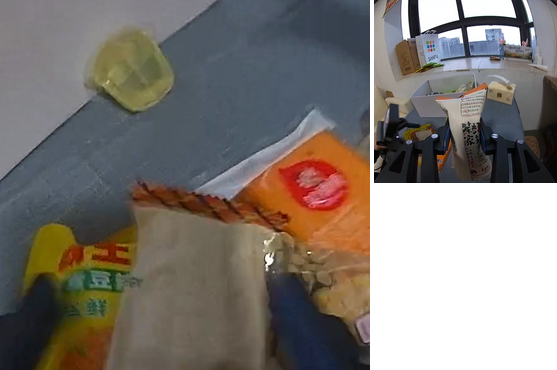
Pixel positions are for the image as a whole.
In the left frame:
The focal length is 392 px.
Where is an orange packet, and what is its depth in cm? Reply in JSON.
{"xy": [355, 208], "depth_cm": 14.4}
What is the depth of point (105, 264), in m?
0.129
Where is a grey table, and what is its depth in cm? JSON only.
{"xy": [304, 42], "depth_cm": 22.7}
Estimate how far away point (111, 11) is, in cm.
19.2
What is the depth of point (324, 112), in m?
0.193
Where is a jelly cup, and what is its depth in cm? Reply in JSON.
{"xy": [132, 71], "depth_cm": 19.5}
